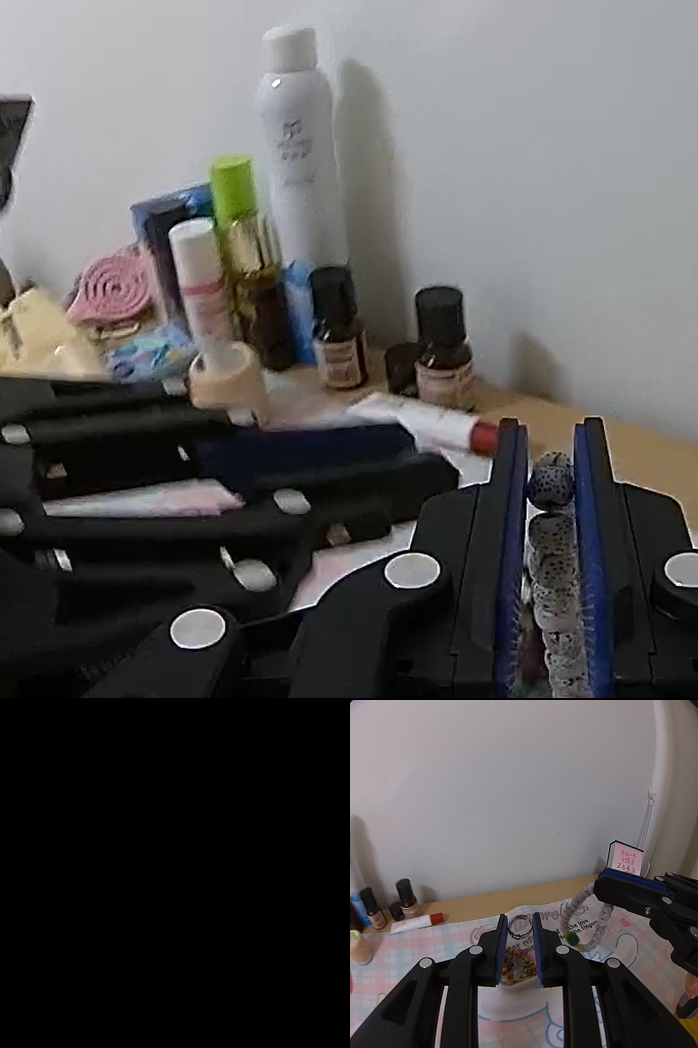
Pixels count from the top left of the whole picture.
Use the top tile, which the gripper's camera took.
Input: Which is nearer in depth, point column 69, row 22 or point column 674, row 594?
1. point column 674, row 594
2. point column 69, row 22
Output: 1. point column 674, row 594
Input: What's the z-distance of point column 83, row 637 from the camera?
1. 6.4 inches
2. 3.9 inches
3. 10.6 inches
4. 2.4 inches
Output: 2. 3.9 inches
Input: distance camera point column 627, row 522
1. 1.7 inches
2. 3.5 inches
Output: 2. 3.5 inches
